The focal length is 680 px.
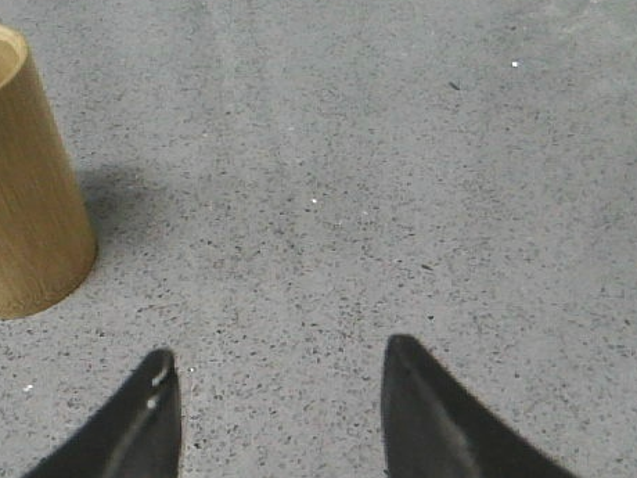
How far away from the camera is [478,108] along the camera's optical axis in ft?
1.544

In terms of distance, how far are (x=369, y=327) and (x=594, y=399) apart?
0.346 ft

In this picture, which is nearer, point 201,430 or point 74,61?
point 201,430

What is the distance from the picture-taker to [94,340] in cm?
34.2

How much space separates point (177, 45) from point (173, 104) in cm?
8.1

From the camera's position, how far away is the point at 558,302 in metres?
0.358

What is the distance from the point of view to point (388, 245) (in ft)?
1.265

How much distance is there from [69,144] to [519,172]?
292 millimetres

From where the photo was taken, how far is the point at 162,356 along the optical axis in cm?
11.1

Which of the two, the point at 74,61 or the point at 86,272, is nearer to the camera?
the point at 86,272

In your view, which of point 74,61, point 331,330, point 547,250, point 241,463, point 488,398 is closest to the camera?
point 241,463

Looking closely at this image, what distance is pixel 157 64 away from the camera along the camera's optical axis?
515 mm

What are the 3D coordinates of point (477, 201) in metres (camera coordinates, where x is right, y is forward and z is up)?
(0.093, 0.409, 0.022)

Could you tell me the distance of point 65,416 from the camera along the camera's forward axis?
1.028 ft

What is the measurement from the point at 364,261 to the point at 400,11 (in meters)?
0.274

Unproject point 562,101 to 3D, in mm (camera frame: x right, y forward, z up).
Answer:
(166, 476, 94)

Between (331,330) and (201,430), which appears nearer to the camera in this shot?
(201,430)

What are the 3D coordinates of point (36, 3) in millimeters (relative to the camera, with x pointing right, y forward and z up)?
(-248, 581, 207)

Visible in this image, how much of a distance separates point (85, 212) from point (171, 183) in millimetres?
68

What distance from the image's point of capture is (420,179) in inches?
16.66

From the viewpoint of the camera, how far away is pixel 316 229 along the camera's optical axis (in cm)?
39.4

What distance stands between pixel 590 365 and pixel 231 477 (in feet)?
0.570

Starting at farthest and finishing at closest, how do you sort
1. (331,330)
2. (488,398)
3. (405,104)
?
(405,104)
(331,330)
(488,398)
